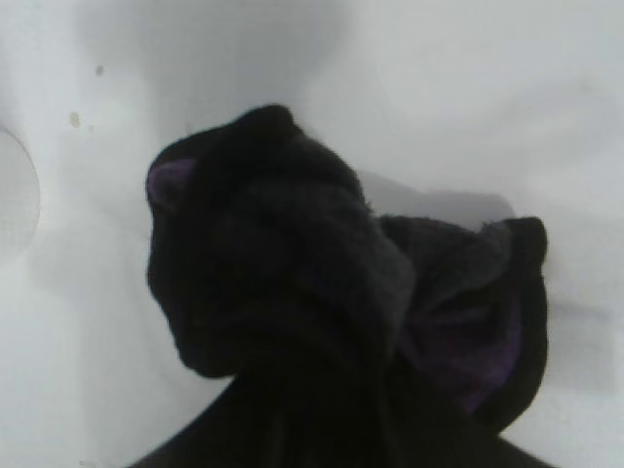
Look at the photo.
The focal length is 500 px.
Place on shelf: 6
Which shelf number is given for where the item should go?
Shelf 6

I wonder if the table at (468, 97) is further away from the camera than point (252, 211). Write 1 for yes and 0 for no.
1

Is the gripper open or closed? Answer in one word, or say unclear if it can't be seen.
Unclear

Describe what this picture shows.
A crumpled dark cloth with purple patches is bunched up at the gripper over a white surface that has a few small specks on it.

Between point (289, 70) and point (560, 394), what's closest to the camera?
Point (560, 394)

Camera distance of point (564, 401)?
13.4 centimeters

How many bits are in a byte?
Eight bits

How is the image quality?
It is soft and slightly blurry, with the dark areas underexposed.

